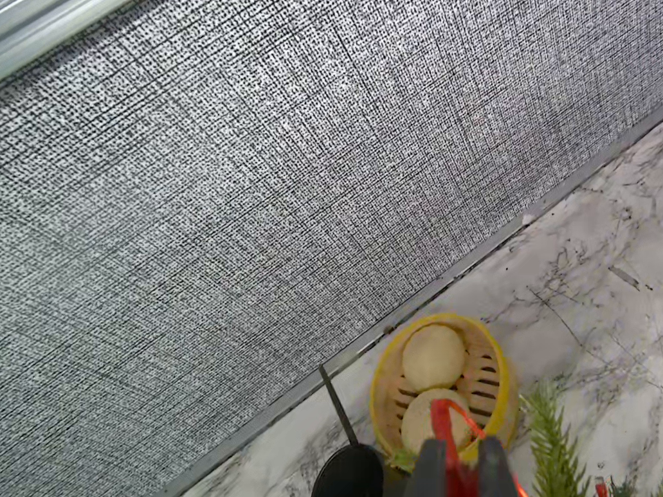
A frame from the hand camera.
(1) Which of the surface at [539, 68] or the surface at [660, 317] is the shorter distance from the camera?
Solution: surface at [660, 317]
(2) Which of the surface at [404, 419] or the surface at [268, 327] is the shorter distance from the camera?
Solution: surface at [404, 419]
(3) So how far away from us is the surface at [651, 32] in this picture, in inches?
Solution: 19.1
(4) What is the distance between the camera and the surface at [462, 123], in inches?
Solution: 20.0
(5) Compute the norm of the vector from the surface at [651, 32] to the surface at [462, 123]. (in inches)
Solution: 11.9
(6) I'd like the distance from the camera to the surface at [590, 222]. (in inches)
Solution: 20.2
(7) Between the surface at [660, 317] and the surface at [404, 419], what's the distance, in inches?
Solution: 11.9
